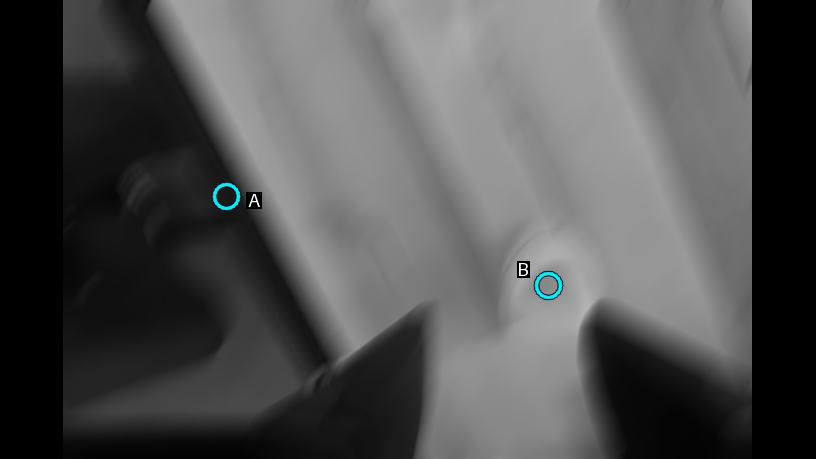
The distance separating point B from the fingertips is 5 centimeters.
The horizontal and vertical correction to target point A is 13 centimeters left and 0 centimeters up.
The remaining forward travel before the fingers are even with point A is 12 centimeters.
